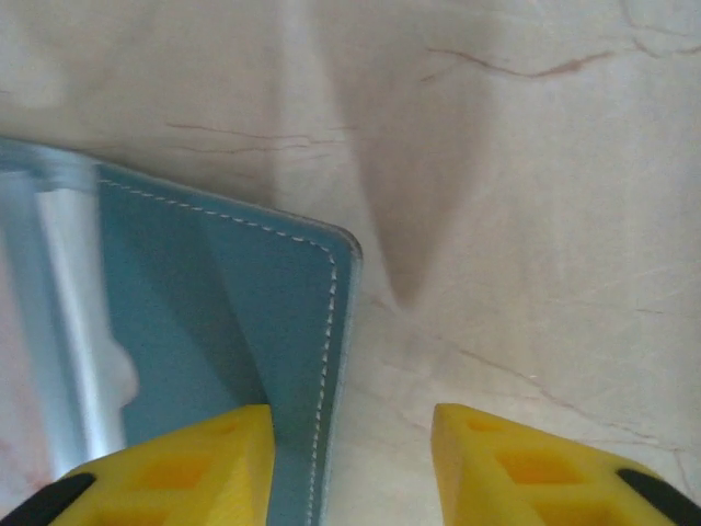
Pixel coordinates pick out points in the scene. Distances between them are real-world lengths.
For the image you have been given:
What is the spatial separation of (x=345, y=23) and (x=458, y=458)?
78 millimetres

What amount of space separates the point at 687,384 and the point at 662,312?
0.02 m

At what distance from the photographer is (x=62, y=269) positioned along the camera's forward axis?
0.336 feet

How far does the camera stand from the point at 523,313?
0.299 feet

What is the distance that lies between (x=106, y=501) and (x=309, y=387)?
0.05 meters

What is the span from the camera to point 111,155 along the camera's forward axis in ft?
0.30

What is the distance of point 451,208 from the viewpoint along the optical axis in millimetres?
85

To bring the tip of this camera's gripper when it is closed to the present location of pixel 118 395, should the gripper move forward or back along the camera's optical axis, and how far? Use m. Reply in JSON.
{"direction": "forward", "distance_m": 0.019}

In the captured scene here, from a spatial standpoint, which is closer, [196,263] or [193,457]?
[193,457]

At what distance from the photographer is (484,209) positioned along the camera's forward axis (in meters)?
0.08

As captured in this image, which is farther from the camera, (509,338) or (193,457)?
(509,338)

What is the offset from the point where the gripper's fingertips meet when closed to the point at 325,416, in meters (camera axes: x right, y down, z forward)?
(-0.006, 0.000, 0.007)

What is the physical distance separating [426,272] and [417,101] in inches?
1.34

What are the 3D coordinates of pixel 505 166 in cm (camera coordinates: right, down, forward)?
(3.0, -1.8, 8.0)

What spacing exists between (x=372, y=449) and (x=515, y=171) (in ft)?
0.26

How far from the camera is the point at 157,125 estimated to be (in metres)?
0.09

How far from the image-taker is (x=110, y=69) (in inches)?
3.35

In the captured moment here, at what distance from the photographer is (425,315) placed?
0.312 feet

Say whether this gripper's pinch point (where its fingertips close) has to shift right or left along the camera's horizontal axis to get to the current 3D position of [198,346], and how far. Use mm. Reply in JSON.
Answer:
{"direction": "left", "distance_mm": 36}

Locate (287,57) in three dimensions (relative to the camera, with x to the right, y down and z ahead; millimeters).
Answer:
(-11, -38, 79)

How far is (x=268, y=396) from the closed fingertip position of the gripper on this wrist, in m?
0.02

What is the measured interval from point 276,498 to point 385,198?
8.3cm

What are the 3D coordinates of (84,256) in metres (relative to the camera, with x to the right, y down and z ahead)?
(-0.061, -0.002, 0.100)

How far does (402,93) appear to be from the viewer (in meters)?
0.08
